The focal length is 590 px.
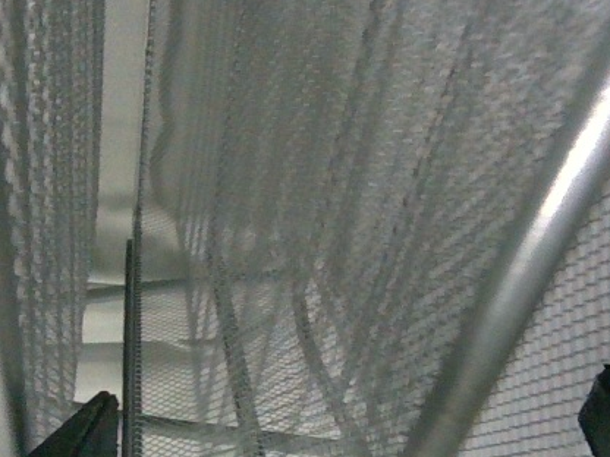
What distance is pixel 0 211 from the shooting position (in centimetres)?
7.4

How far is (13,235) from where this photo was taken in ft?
0.259

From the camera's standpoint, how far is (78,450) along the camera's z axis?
3.08 inches

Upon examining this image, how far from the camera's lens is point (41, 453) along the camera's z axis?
0.254 feet
